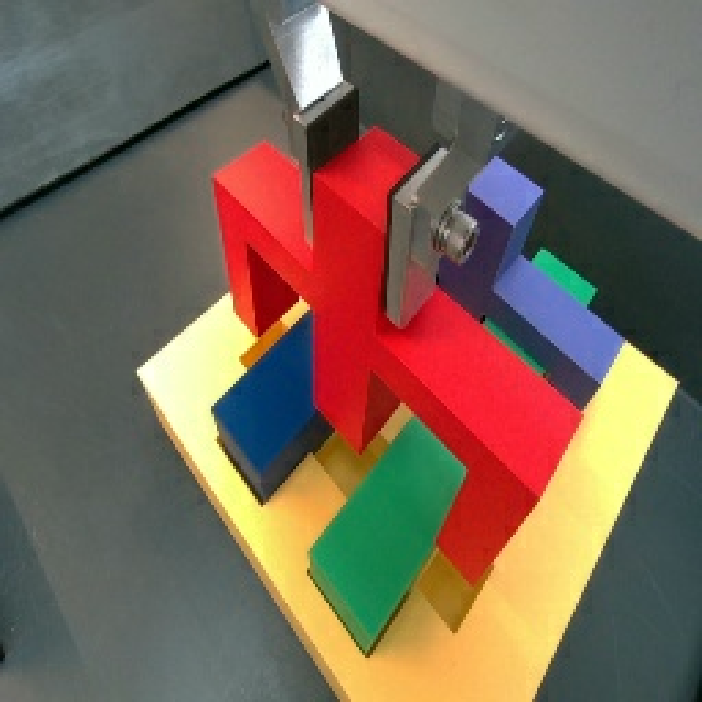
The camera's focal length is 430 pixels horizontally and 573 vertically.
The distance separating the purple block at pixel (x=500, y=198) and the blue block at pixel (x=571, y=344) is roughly 66 millimeters.
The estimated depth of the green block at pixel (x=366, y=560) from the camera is 179 millimeters.
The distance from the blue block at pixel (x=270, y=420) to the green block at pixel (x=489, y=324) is 127 millimeters.
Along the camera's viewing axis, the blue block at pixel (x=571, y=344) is 214 millimeters out.
